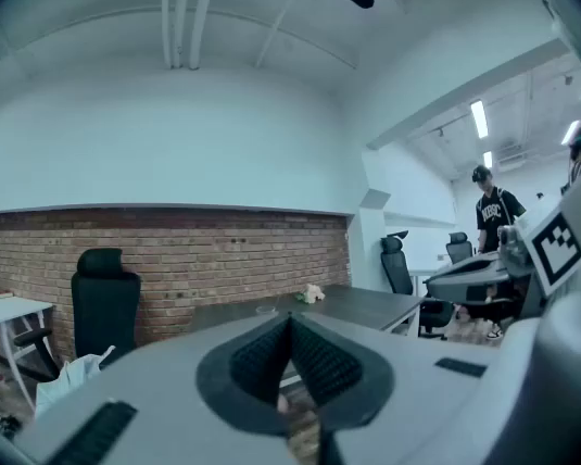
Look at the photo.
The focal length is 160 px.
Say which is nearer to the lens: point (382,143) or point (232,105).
Point (232,105) is closer to the camera.
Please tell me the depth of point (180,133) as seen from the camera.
Maybe 0.923 m.
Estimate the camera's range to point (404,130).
Close to 1.276 m.
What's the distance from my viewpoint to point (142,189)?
About 0.787 m.
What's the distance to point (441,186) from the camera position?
3.224 m from the camera.
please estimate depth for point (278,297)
Roughly 1.181 m.
